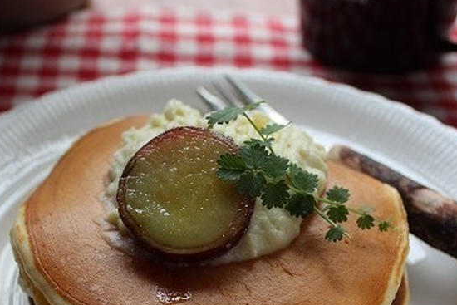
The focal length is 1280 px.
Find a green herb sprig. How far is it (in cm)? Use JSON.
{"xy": [286, 179], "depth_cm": 40.8}
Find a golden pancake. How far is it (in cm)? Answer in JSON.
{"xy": [221, 297], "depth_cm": 39.1}
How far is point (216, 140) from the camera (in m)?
0.412
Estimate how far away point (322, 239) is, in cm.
41.4
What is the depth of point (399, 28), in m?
0.576
